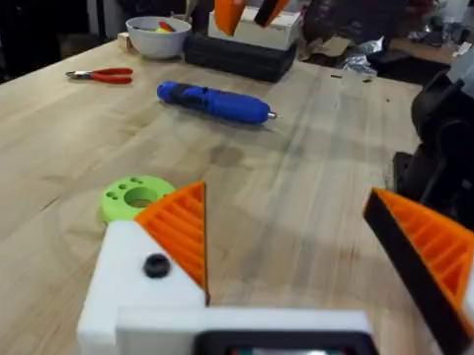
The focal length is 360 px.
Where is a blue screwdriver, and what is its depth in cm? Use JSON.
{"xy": [214, 102], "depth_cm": 61.0}
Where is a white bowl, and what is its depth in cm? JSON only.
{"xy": [157, 35], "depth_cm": 79.1}
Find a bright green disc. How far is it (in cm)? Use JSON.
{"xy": [133, 195], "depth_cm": 42.3}
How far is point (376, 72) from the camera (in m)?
1.341
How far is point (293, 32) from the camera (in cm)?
80.6
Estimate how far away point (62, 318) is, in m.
0.304
